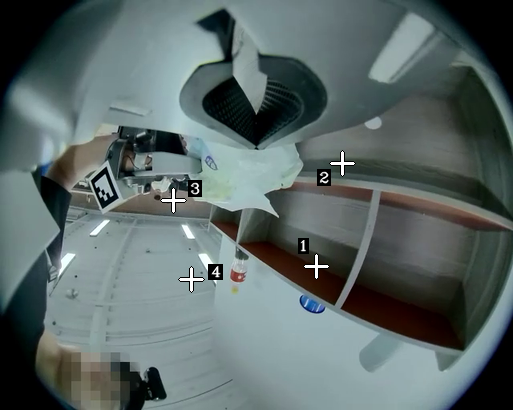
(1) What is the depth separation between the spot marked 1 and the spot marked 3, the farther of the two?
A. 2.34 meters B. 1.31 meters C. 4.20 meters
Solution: C
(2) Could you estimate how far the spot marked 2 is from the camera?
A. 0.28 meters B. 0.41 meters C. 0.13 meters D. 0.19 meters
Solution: A
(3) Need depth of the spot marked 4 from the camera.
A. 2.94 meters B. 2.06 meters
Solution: B
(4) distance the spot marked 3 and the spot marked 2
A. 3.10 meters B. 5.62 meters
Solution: B
